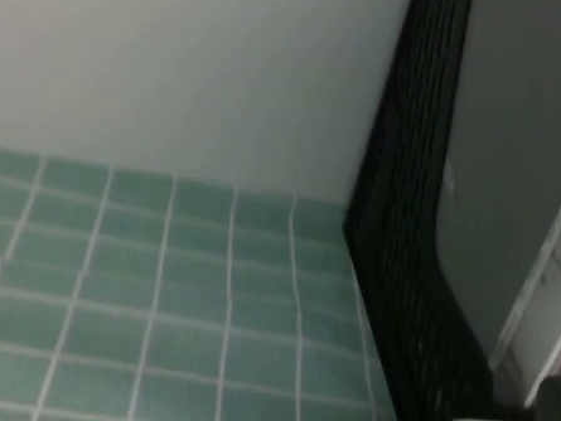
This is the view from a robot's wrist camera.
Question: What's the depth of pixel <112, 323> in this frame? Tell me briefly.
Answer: 48.1 centimeters or so.

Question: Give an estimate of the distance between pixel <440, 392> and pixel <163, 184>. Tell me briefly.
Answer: Somewhere around 28.5 centimeters.

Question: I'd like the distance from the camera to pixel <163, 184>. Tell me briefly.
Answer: Approximately 60.6 centimeters.

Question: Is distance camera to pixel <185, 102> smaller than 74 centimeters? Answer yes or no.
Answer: Yes

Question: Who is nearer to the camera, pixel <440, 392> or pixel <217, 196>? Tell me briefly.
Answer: It looks like pixel <440, 392> is nearer.

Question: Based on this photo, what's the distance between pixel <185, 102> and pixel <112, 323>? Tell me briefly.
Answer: It's about 18.2 centimeters.

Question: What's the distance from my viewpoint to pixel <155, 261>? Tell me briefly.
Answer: 53.5 centimeters, roughly.

